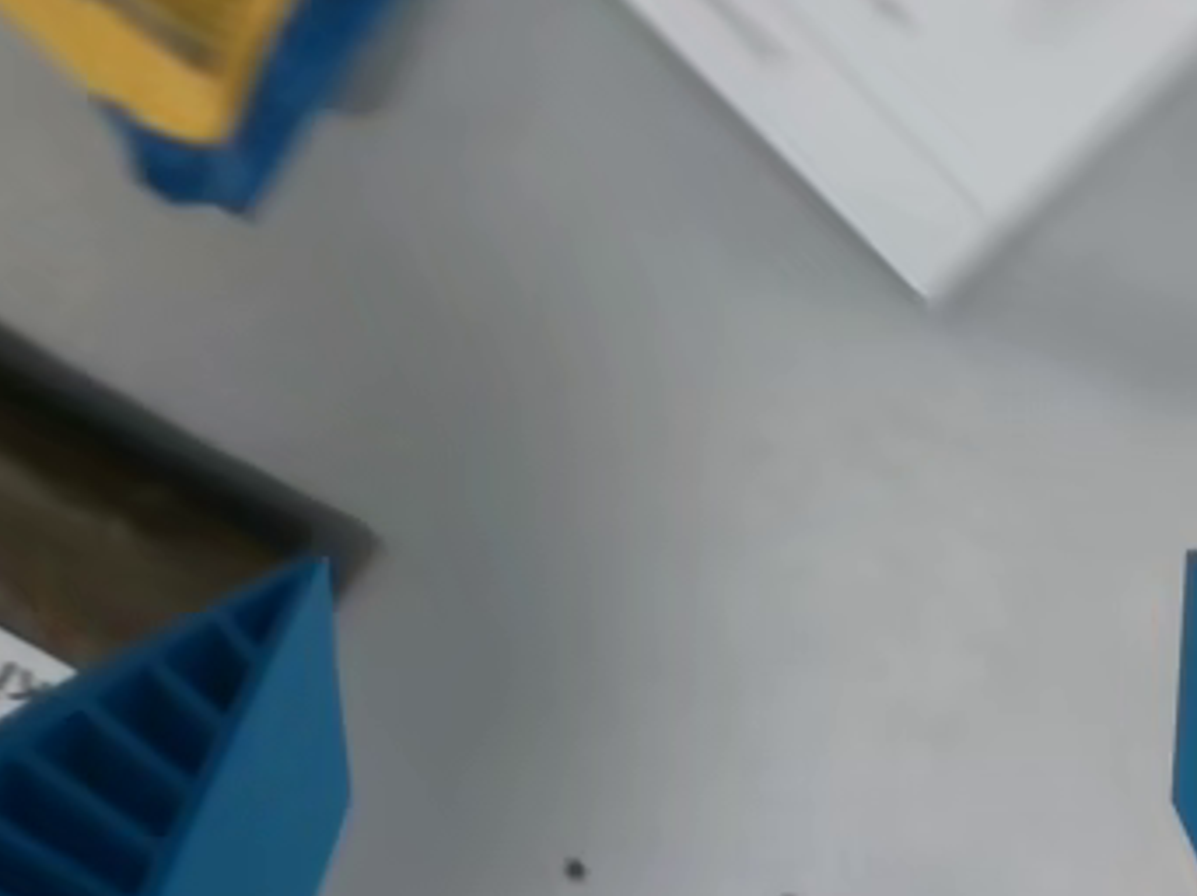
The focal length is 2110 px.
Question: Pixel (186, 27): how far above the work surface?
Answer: 3.0 centimeters

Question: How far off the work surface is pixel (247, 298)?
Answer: 0.0 centimeters

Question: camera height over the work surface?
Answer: 29.3 centimeters

